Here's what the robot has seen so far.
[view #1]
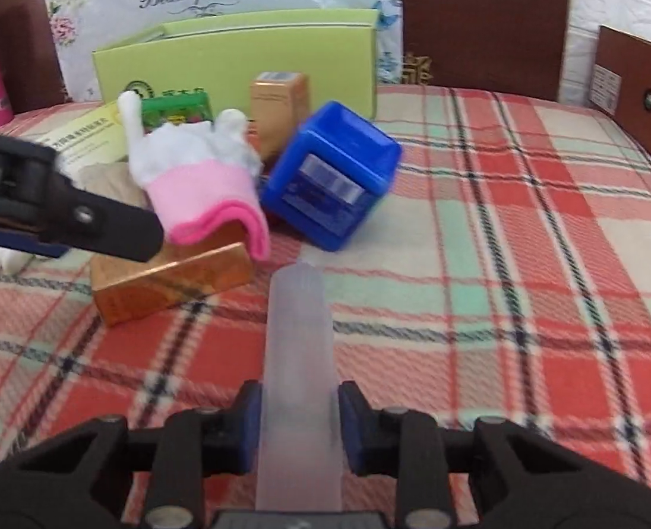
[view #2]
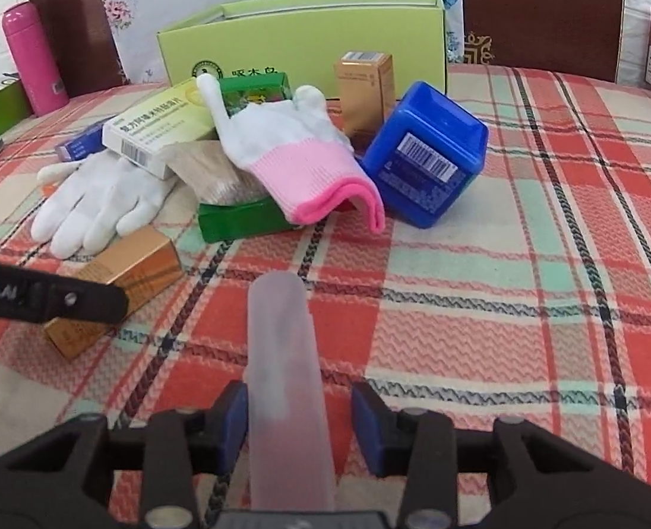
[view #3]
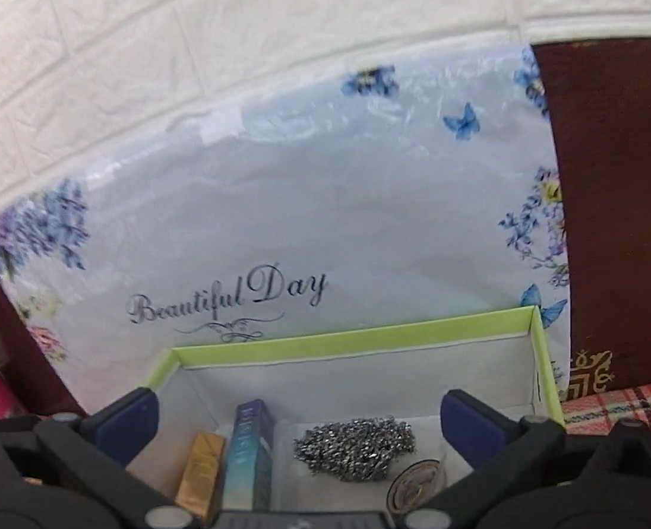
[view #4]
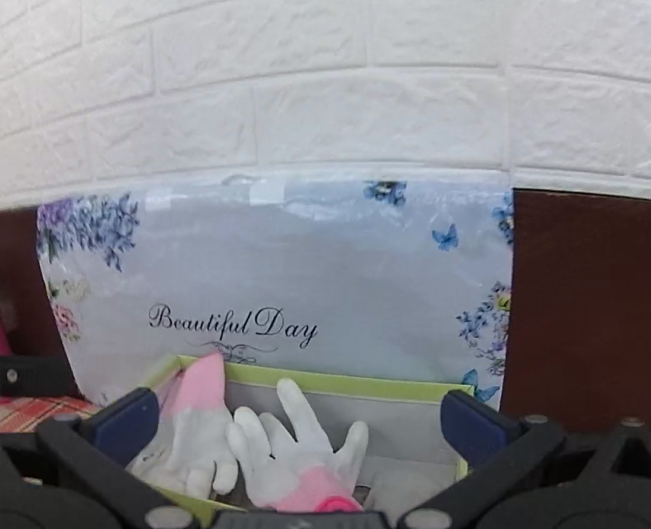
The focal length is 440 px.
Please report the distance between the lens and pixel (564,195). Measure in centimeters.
27.8 cm
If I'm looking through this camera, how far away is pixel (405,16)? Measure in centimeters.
29.1 cm
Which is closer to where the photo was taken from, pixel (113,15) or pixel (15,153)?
Pixel (113,15)
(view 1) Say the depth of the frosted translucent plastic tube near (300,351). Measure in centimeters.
14.9 cm
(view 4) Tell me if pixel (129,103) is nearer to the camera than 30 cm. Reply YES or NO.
NO
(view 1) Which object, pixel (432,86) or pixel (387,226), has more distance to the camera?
Pixel (432,86)
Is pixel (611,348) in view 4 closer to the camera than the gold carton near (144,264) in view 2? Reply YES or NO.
NO
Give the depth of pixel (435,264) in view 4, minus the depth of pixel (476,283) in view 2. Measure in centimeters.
10.7 cm
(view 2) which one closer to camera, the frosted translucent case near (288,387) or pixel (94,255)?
The frosted translucent case near (288,387)
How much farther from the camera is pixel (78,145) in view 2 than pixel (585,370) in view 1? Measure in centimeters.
14.0 cm
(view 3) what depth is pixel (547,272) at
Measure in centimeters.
24.6 cm
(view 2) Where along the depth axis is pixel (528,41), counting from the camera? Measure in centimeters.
44.3 cm
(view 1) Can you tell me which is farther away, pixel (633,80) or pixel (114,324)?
Pixel (633,80)
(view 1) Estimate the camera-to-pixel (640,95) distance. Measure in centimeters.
35.3 cm
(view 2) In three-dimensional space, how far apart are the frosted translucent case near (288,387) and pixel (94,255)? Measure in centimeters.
18.8 cm
